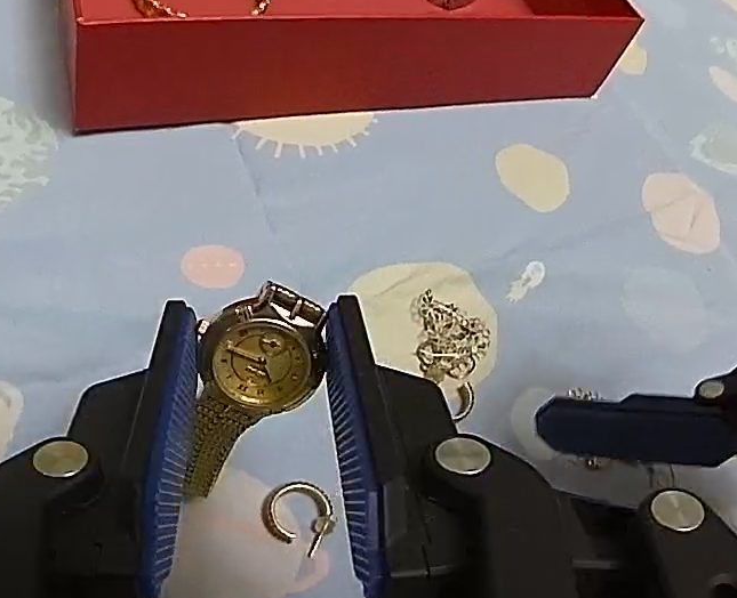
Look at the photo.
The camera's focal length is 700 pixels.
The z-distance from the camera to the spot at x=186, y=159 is 231 millimeters.
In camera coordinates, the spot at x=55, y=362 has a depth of 183 millimeters.
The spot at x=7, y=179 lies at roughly 204 millimeters from the camera.
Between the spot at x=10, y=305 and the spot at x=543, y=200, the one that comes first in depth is the spot at x=10, y=305.
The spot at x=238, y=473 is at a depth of 186 millimeters.
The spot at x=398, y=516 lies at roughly 81 millimeters from the camera.
